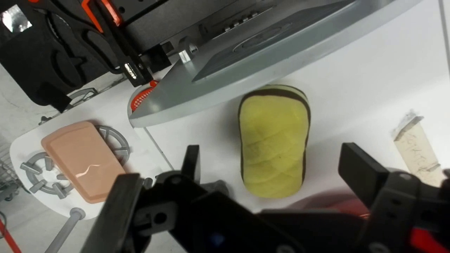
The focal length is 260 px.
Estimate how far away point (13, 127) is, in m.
1.10
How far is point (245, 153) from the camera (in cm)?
18.7
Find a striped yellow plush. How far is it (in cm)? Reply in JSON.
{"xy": [274, 140], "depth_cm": 17.1}
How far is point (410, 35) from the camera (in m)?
0.19
